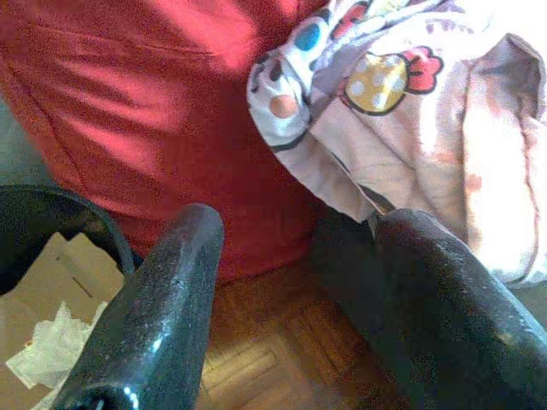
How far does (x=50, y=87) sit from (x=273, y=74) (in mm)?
195

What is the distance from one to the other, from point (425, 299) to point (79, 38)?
0.962 feet

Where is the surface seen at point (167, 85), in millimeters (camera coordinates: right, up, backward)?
(-99, 115, -327)

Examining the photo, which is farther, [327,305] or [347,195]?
[327,305]

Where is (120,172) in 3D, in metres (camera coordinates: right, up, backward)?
(-0.170, 0.038, -0.387)

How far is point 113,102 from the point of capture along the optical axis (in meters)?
0.318

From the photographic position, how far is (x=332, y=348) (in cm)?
60.6

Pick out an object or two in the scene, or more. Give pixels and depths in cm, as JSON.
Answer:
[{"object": "wood floor", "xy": [257, 342], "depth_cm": 60.5}]

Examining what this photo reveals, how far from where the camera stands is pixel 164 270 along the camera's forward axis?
6.7 centimetres

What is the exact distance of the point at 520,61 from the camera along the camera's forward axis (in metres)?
0.286

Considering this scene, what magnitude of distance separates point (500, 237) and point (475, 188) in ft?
0.139

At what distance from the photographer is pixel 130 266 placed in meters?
0.372

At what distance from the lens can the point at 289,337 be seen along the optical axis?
613mm

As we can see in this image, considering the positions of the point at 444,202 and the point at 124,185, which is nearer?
the point at 444,202

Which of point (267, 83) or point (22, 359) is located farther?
point (22, 359)

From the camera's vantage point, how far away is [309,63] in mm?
332

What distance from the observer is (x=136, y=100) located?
326 mm

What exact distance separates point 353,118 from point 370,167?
0.050 metres
